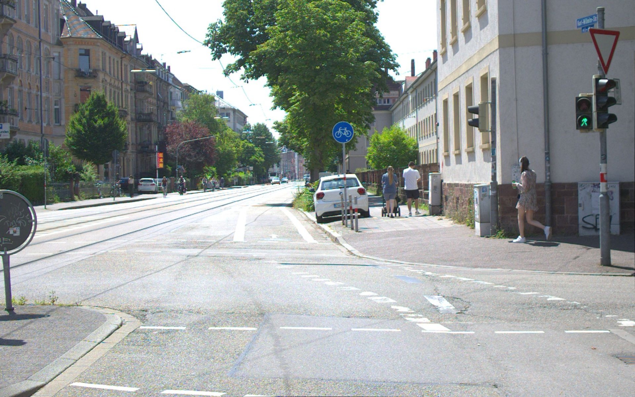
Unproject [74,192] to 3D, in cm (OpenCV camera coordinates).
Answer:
(-1534, -11, 7226)

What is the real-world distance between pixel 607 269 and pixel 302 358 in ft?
31.8

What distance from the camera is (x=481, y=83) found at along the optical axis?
90.4 ft

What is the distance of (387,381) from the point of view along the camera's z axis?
860cm

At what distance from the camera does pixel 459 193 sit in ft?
106

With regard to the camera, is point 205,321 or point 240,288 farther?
point 240,288

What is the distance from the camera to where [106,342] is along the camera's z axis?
10.3m

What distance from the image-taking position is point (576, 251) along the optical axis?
2066cm

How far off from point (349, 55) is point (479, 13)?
24558 millimetres

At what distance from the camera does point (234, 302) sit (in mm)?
13251

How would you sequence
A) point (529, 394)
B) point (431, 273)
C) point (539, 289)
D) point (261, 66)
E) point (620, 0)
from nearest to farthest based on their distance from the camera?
point (529, 394) → point (539, 289) → point (431, 273) → point (620, 0) → point (261, 66)

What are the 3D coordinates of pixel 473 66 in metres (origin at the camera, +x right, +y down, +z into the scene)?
(4.06, -3.29, 29.19)

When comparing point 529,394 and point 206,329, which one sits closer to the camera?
point 529,394

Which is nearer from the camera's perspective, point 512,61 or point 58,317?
point 58,317

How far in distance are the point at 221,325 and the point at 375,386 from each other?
11.0 ft

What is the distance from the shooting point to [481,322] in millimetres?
12119

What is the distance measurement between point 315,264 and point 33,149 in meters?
53.3

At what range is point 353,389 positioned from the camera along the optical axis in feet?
27.2

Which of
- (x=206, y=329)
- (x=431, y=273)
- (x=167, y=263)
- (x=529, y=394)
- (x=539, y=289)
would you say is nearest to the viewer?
(x=529, y=394)

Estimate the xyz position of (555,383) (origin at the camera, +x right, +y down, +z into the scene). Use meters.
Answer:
(1.80, 1.40, 8.49)

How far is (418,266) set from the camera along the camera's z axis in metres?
19.8

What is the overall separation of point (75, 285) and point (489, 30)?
13.8m

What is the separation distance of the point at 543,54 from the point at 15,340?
15.3 m
